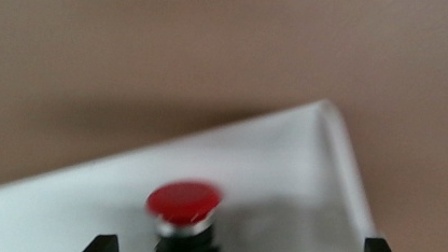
Would a 2 cm slot accommodate the red button widthwise? Answer yes or no.
no
